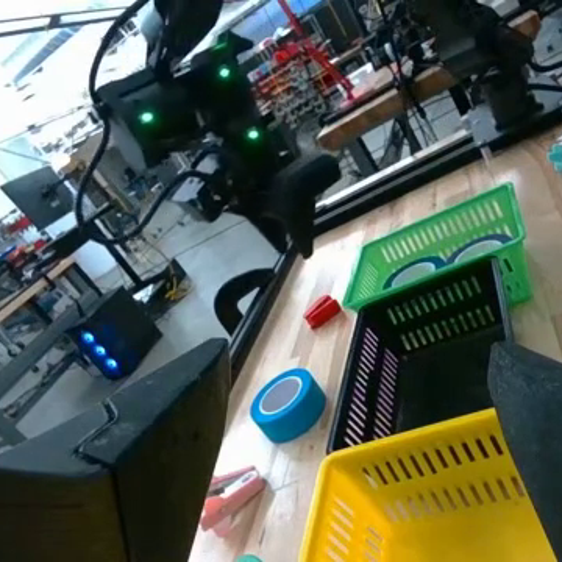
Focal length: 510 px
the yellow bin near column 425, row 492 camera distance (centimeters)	26.8
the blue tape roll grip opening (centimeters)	5.8
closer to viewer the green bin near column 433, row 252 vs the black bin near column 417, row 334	black bin
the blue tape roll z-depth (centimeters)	40.8
